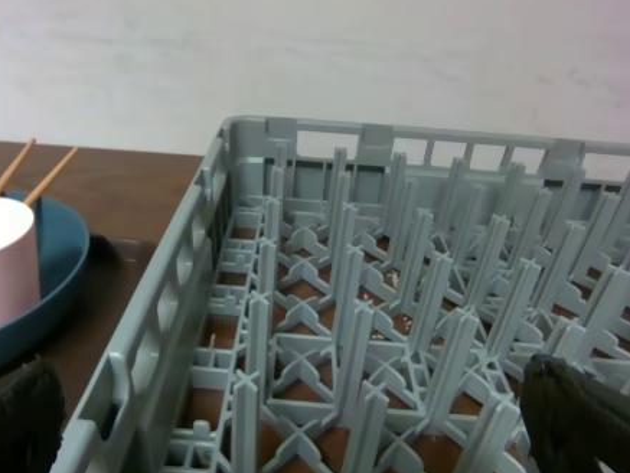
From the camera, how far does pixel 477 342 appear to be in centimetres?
33.5

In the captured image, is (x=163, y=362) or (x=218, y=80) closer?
(x=163, y=362)

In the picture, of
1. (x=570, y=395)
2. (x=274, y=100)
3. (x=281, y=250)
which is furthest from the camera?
(x=274, y=100)

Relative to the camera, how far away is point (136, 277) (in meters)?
0.37

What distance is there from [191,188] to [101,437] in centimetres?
17.7

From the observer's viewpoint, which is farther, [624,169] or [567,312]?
[624,169]

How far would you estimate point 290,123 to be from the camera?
0.46 m

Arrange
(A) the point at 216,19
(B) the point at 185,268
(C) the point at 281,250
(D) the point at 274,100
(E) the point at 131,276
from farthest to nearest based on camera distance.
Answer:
(D) the point at 274,100, (A) the point at 216,19, (C) the point at 281,250, (E) the point at 131,276, (B) the point at 185,268

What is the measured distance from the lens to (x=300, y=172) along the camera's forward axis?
0.48 meters

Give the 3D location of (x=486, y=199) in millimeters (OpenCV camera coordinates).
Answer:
(169, -37, 475)

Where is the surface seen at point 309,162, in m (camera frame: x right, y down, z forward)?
(-0.007, -0.075, 0.473)

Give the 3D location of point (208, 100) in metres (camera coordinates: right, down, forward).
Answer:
(-0.133, -0.169, 0.569)

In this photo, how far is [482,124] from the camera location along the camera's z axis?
0.59 metres

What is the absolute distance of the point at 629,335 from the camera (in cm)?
37.4

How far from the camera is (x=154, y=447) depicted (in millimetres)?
223

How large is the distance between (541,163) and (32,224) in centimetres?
45.1

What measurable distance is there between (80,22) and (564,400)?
0.61 meters

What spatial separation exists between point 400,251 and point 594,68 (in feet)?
1.15

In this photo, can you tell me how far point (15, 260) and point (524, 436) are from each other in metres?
0.31

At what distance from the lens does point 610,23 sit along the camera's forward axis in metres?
0.54

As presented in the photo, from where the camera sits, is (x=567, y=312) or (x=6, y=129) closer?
(x=567, y=312)

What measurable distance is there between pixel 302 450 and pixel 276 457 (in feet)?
0.05

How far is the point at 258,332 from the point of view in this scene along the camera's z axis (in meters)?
0.24
